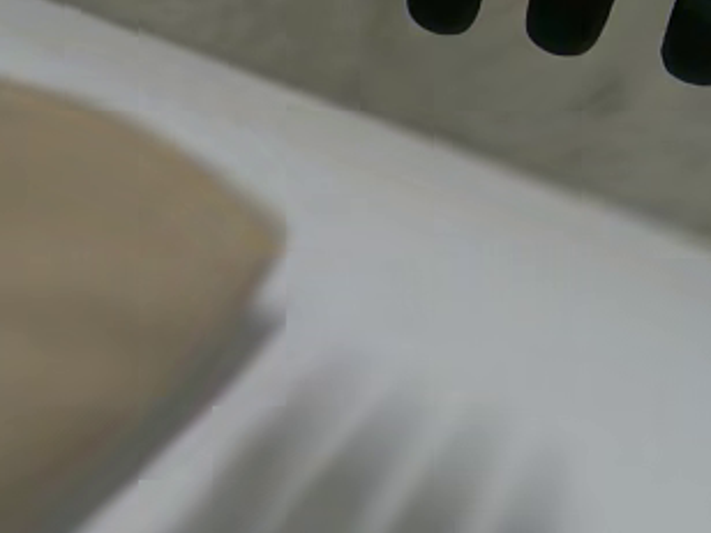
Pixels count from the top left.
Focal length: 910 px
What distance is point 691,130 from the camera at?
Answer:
646 millimetres
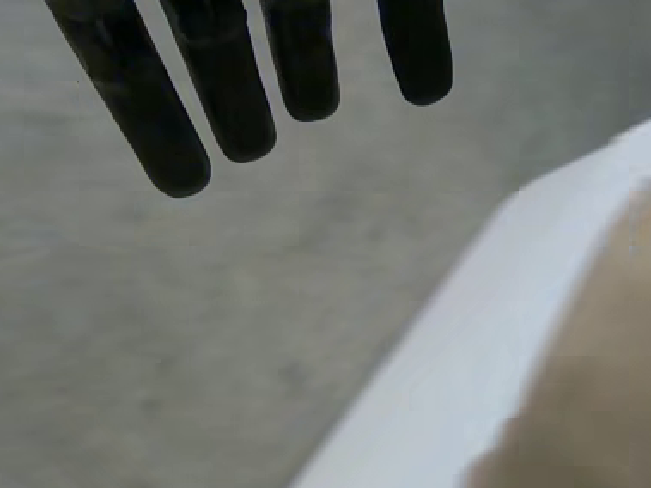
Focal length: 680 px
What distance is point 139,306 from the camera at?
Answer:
629 millimetres
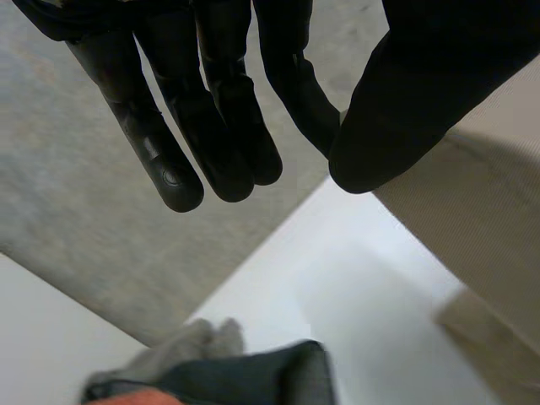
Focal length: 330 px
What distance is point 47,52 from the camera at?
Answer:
476 millimetres
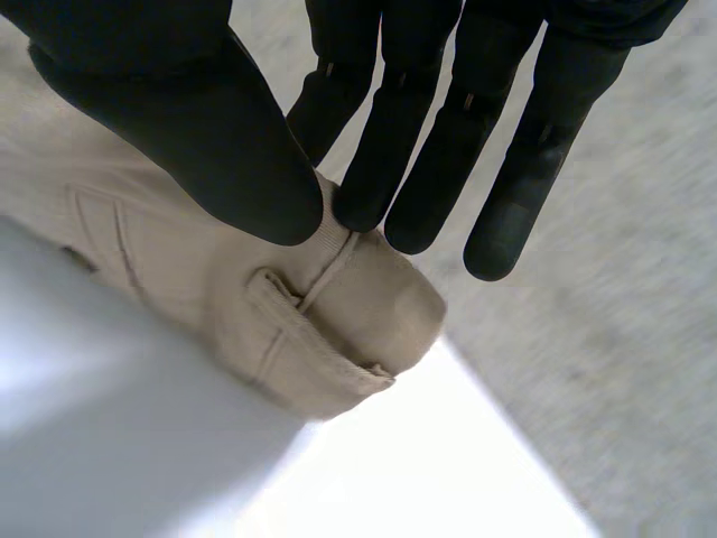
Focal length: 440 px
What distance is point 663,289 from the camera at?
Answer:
500 millimetres
